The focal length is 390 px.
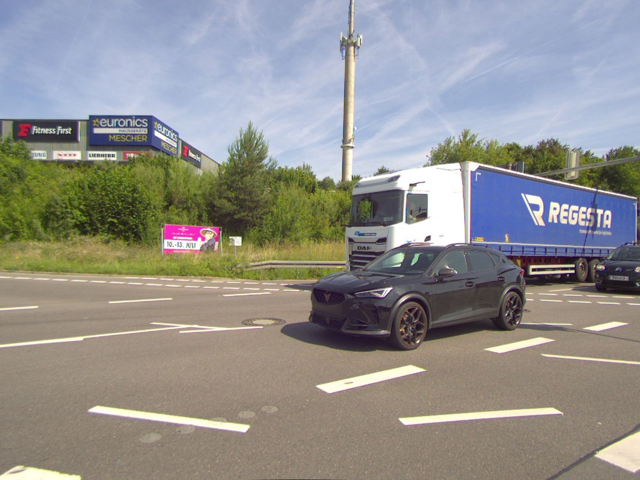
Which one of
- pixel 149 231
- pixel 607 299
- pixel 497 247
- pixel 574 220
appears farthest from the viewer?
pixel 149 231

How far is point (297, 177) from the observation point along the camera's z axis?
3858 cm

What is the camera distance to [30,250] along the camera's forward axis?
17626 millimetres

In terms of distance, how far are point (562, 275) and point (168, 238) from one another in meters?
20.3

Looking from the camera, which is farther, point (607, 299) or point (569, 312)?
point (607, 299)

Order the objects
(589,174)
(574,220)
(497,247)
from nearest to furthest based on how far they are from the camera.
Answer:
(497,247), (574,220), (589,174)

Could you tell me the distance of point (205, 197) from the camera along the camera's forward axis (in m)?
30.0

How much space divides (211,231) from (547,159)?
53.9 metres

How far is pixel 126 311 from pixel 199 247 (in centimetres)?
1300

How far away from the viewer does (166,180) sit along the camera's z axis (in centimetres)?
2971

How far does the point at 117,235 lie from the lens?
74.0 ft

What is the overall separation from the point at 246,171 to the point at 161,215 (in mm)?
7287

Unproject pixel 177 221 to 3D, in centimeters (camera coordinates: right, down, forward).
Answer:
(-926, -113, 2518)

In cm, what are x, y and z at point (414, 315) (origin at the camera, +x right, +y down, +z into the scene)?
(138, 107, 586)

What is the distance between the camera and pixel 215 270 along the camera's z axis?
16064mm

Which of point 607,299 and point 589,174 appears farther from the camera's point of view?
point 589,174

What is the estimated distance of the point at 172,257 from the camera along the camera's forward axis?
1879 cm

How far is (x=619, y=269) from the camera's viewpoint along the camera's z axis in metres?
13.9

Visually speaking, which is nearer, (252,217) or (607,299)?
(607,299)

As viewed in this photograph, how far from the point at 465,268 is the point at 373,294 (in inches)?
62.6

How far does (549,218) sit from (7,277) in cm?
1991

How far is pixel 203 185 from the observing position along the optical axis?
29.6 metres

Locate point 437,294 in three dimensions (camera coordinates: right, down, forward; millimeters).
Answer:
(1857, 823, 6326)
